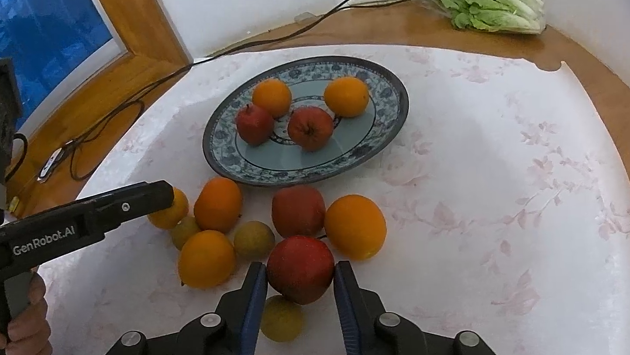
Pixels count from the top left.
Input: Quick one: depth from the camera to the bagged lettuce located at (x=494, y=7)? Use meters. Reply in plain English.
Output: Along the camera's viewing axis, the bagged lettuce located at (x=494, y=7) is 0.251 m out.
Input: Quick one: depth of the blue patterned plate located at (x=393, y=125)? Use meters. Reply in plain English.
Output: Along the camera's viewing axis, the blue patterned plate located at (x=393, y=125) is 0.177 m out.
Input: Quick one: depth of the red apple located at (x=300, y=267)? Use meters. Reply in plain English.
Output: Along the camera's viewing axis, the red apple located at (x=300, y=267) is 0.110 m out.
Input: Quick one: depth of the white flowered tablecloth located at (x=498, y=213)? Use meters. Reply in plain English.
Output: Along the camera's viewing axis, the white flowered tablecloth located at (x=498, y=213) is 0.133 m out.
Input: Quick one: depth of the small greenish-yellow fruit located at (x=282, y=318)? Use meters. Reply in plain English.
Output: Along the camera's viewing axis, the small greenish-yellow fruit located at (x=282, y=318) is 0.118 m out.
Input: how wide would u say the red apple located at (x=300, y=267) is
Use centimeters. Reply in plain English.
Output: In reality, the red apple located at (x=300, y=267) is 2.9 cm wide.
